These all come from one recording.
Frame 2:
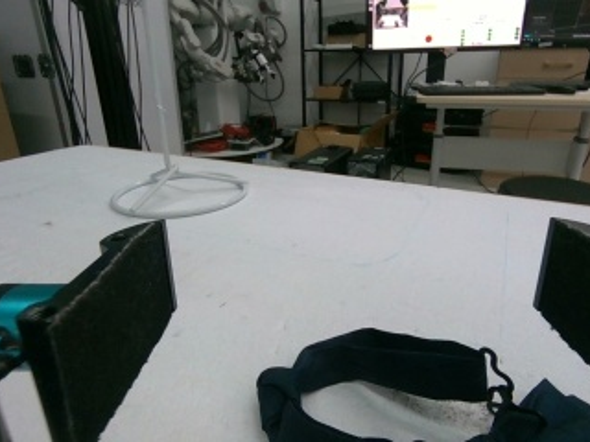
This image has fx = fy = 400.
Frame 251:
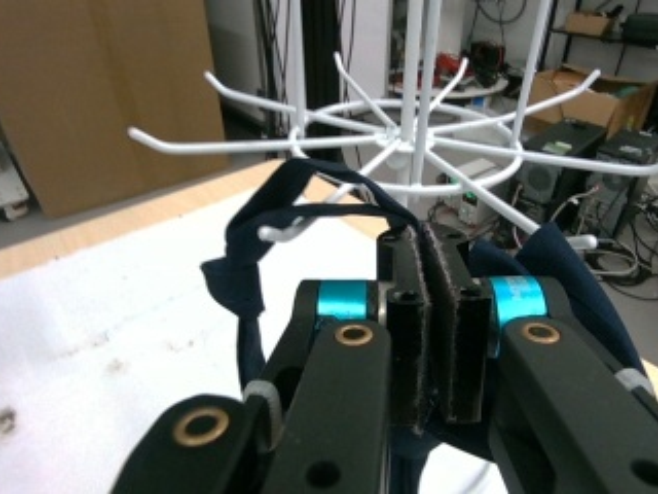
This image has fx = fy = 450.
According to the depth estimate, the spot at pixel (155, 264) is 0.47 meters from the camera.
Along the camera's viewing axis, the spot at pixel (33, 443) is 0.31 meters out.
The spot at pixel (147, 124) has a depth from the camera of 1.95 meters.
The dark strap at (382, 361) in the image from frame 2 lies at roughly 0.16 meters from the camera.
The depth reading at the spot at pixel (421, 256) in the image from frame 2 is 0.28 meters.
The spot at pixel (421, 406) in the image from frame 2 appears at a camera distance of 0.16 meters.
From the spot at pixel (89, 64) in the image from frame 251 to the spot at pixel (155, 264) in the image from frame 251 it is 1.60 meters.
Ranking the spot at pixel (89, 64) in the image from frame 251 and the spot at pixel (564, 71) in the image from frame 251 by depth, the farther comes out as the spot at pixel (564, 71) in the image from frame 251.
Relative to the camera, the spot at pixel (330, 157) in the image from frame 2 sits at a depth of 1.82 meters.
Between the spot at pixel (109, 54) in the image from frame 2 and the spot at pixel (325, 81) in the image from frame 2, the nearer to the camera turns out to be the spot at pixel (109, 54) in the image from frame 2.
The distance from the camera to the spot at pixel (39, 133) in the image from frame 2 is 2.27 meters.
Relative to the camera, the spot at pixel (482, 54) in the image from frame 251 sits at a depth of 3.09 meters.
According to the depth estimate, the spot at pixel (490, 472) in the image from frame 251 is 0.27 meters from the camera.
